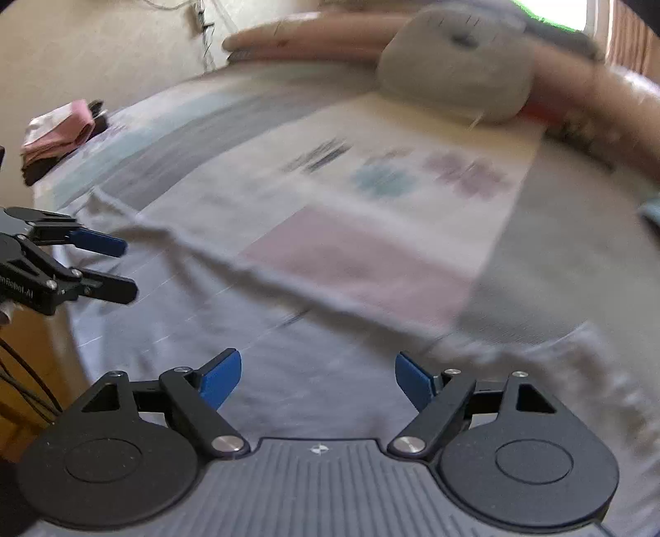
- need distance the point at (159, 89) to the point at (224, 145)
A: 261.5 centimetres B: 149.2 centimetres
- B
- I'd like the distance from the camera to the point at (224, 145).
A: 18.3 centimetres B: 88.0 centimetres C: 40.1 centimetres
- C
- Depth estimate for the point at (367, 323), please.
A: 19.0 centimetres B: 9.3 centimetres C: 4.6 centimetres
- A
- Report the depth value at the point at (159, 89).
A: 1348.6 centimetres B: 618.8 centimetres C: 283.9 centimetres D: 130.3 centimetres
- D
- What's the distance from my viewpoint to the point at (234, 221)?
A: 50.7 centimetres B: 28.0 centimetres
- B
